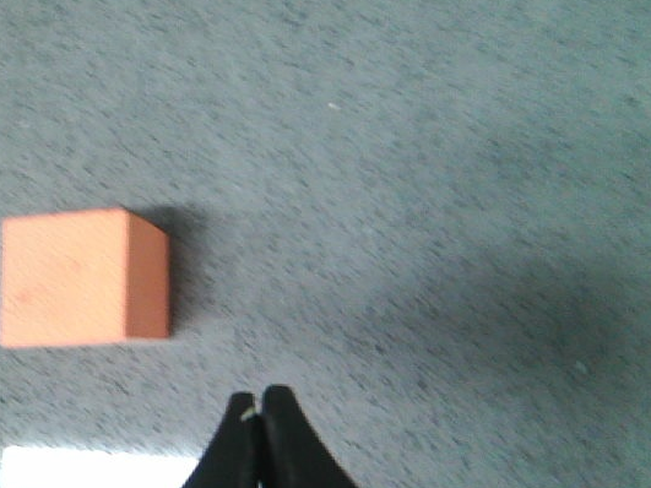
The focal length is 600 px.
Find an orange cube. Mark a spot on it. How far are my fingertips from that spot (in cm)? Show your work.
Where the fingertips would meet: pixel (274, 437), depth ≈ 11.7 cm
Orange cube: pixel (83, 274), depth ≈ 26.9 cm
Forward = object depth - fingertip depth = 26.9 - 11.7 = 15.2 cm
Right of the fingertips ≈ -8.1 cm
Down from the fingertips ≈ -3.1 cm
Straight-line distance = √(forward² + right² + down²) = √(15.2² + (-8.1)² + (-3.1)²) = 17.5 cm
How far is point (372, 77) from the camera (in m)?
0.326
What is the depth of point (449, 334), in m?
0.301
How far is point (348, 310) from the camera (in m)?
0.310
